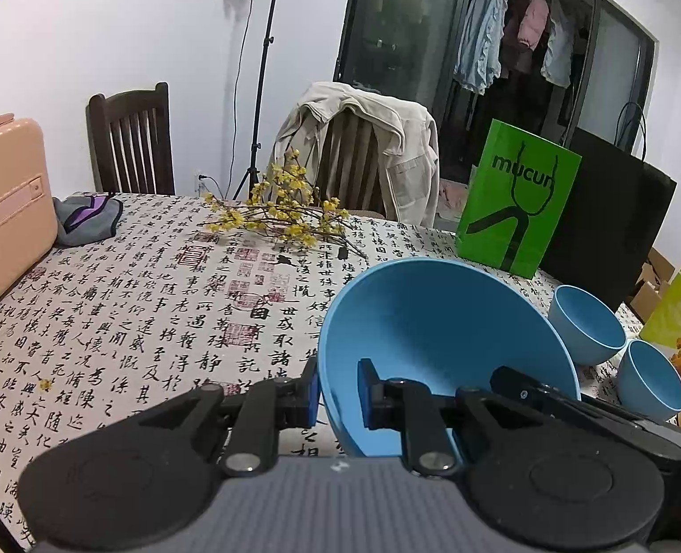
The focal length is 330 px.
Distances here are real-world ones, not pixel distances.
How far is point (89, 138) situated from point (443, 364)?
934 mm

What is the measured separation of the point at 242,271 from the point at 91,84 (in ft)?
2.291

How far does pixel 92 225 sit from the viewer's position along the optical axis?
472mm

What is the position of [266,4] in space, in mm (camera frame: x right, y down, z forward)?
(-369, -1368, 1211)

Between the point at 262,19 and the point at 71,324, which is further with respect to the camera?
the point at 262,19

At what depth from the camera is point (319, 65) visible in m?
1.550

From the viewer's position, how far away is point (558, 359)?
0.165 metres

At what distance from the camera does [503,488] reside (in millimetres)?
45

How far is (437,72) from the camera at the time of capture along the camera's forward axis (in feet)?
5.551

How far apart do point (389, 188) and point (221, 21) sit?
1.229m

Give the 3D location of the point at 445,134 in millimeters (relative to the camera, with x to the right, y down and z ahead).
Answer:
(900, -1223, 2573)

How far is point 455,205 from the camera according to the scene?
3060 mm

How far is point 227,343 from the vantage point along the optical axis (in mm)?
351

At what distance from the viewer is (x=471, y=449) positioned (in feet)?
0.239

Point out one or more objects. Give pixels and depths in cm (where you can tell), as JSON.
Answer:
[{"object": "grey cloth", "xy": [88, 216], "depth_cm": 48.7}, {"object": "large blue bowl", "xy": [442, 334], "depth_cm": 21.6}, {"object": "pink case", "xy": [16, 197]}]

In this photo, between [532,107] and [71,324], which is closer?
[71,324]

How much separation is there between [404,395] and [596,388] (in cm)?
47.5

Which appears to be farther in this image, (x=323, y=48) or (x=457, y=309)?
(x=323, y=48)
